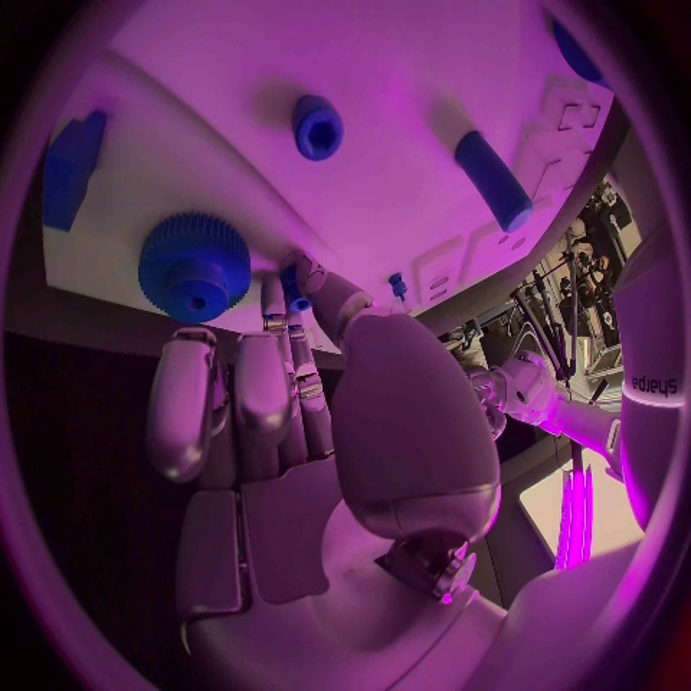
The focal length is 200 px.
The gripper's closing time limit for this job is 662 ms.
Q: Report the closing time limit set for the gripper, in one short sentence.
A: The gripper's closing time limit is 662 ms.
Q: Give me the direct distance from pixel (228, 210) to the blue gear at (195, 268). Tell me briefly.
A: Approximately 25 millimetres.
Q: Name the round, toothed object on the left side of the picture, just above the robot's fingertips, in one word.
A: Gear
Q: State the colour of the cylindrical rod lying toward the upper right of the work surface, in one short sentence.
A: The rod is blue.
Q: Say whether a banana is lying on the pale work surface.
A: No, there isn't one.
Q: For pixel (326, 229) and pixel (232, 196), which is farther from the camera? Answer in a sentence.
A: My answer is pixel (326, 229).
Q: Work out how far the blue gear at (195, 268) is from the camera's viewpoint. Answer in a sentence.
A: It's about 69 millimetres away.
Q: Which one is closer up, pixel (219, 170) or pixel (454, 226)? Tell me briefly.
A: Going with pixel (219, 170).
